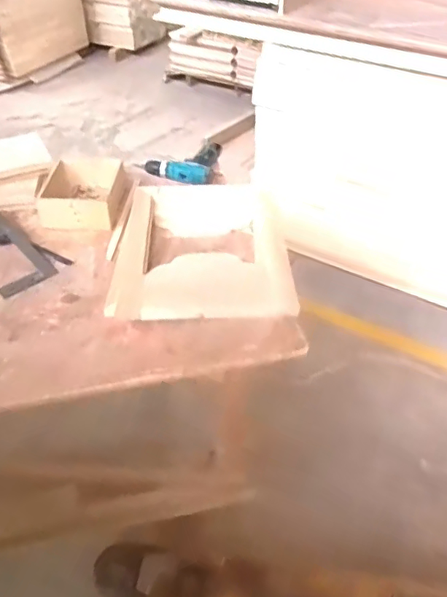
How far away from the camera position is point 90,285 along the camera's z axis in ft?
3.761

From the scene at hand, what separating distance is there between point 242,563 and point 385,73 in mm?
1668

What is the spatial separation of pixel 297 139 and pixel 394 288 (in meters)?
0.767

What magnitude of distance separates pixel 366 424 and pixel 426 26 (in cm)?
135.3

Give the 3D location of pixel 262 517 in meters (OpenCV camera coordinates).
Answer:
(0.097, 0.553, 1.336)

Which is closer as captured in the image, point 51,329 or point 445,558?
point 51,329

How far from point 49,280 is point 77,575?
2.534 ft

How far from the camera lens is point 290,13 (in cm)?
195.8

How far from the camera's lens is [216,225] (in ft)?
4.327

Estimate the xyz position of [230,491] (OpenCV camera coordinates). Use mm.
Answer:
(19, 507, 1384)

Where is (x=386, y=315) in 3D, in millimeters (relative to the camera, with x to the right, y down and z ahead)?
(660, 67, 2132)

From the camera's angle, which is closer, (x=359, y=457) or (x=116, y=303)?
(x=116, y=303)

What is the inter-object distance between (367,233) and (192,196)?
3.532 ft

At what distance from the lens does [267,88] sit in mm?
2000

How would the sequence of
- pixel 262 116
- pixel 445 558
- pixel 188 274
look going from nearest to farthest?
pixel 188 274 → pixel 445 558 → pixel 262 116

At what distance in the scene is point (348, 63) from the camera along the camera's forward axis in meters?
1.904

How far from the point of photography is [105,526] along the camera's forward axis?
54.49 inches

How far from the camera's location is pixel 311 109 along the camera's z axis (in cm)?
203.4

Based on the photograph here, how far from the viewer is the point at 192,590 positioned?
4.294 feet

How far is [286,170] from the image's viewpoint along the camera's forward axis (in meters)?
2.180

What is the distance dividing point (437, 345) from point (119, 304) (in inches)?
56.77

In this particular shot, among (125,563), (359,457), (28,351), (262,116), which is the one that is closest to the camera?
(28,351)

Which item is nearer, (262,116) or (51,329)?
(51,329)
